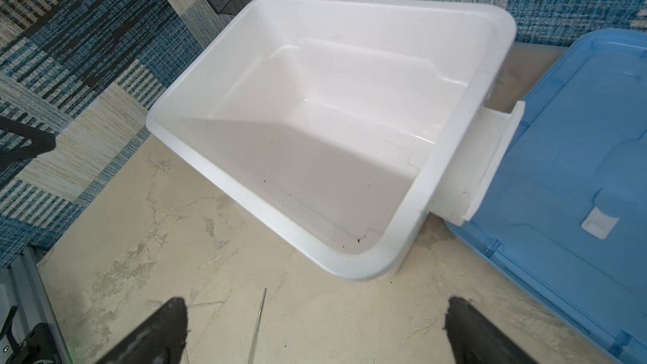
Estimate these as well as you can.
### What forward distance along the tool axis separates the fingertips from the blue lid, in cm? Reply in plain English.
Looks like 14.7 centimetres.

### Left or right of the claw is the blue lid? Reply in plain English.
The answer is right.

